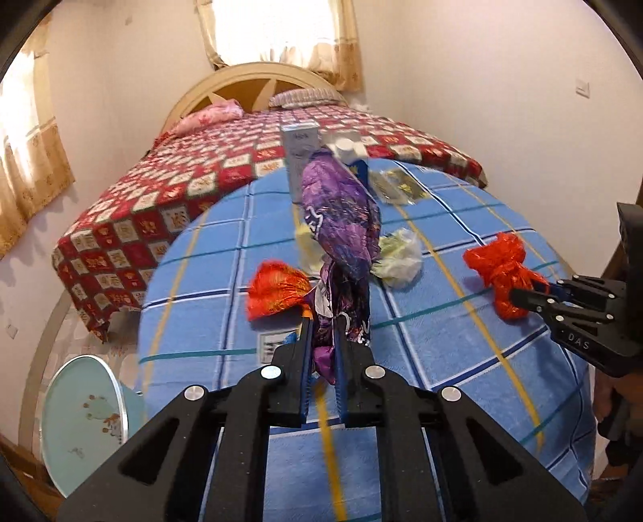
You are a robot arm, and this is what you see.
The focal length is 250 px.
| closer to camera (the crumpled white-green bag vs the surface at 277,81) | crumpled white-green bag |
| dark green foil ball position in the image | not visible |
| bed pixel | 201,172 |
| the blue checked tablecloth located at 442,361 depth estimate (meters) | 0.18 |
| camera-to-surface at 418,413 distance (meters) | 0.05 |
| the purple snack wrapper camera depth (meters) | 0.14 |
